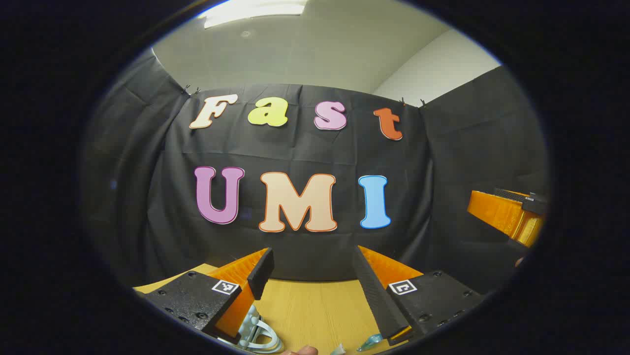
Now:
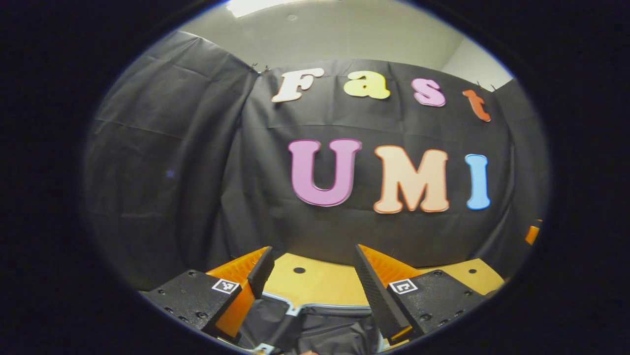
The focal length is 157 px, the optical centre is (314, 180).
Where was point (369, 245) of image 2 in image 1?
hidden
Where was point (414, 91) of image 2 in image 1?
[315, 116]
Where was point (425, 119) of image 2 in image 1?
[318, 143]
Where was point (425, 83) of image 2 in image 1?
[330, 106]
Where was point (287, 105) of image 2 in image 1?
[199, 132]
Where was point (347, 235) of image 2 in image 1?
[242, 252]
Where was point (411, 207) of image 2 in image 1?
[294, 227]
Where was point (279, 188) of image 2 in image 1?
[188, 207]
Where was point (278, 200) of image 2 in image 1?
[189, 218]
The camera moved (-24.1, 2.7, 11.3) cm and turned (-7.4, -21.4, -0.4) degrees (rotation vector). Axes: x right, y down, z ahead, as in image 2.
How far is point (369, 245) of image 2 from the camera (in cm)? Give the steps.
Match in image 1: hidden, so can't triangulate
Depth by eye ≈ 63.4 cm
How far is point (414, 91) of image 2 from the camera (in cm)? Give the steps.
Match in image 1: (315, 116)
Lens distortion: too large to triangulate
Depth by eye ≈ 59.0 cm
